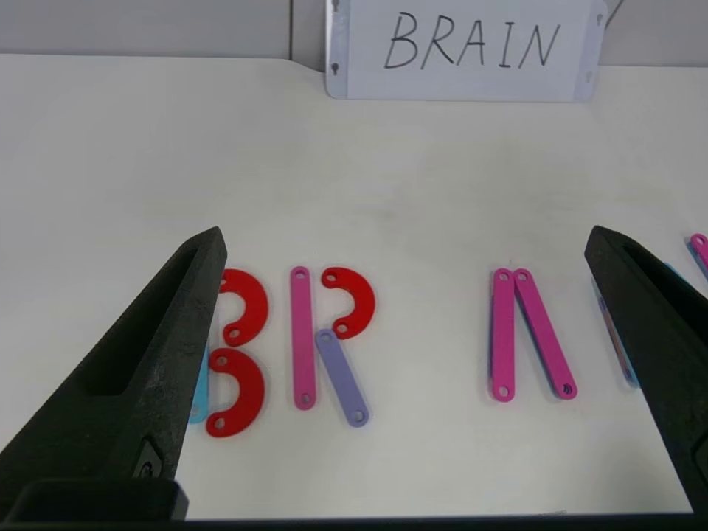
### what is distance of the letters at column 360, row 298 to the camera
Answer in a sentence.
The estimated depth of the letters at column 360, row 298 from the camera is 17.1 inches.

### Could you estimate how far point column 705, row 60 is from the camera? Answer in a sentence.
Point column 705, row 60 appears at a camera distance of 26.7 inches.

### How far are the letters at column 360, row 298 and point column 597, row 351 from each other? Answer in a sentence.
The segment joining the letters at column 360, row 298 and point column 597, row 351 has a length of 9.2 inches.

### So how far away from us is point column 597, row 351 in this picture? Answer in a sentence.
The camera depth at point column 597, row 351 is 17.4 inches.

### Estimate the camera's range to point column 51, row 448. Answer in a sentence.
The range from the camera to point column 51, row 448 is 2.7 inches.

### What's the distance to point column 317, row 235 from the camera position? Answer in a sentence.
Seen from the camera, point column 317, row 235 lies at a depth of 18.4 inches.

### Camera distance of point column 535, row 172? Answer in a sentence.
The range from the camera to point column 535, row 172 is 21.3 inches.

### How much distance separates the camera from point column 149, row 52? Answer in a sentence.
The z-distance from the camera to point column 149, row 52 is 21.5 inches.

